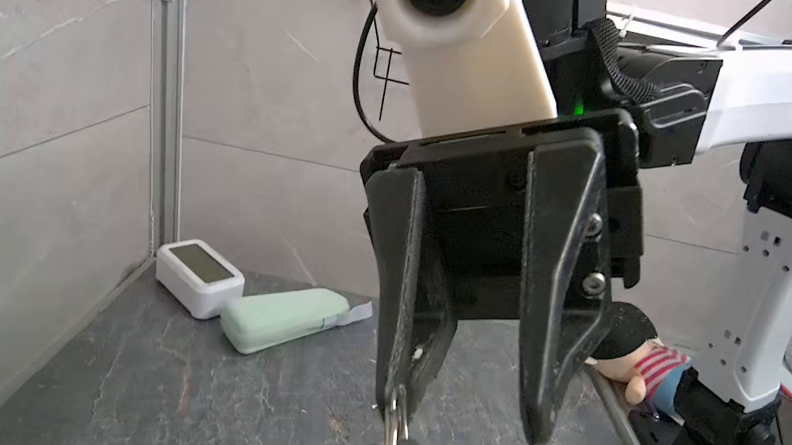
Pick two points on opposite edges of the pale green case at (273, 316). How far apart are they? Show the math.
True size ≈ 17.3 cm
Edge pixels: (224, 332), (341, 295)
Size in the image = √((341 - 224)² + (332 - 295)²) = 123 px
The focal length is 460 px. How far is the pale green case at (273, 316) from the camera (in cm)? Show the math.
Distance = focal length · true size / size in the image = 460 · 17.3 / 123 = 64.7 cm
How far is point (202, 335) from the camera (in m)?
0.61
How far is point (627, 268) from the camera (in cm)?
17.7
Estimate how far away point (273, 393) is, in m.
0.55
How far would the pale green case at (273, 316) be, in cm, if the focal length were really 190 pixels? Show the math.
Distance = focal length · true size / size in the image = 190 · 17.3 / 123 = 26.7 cm
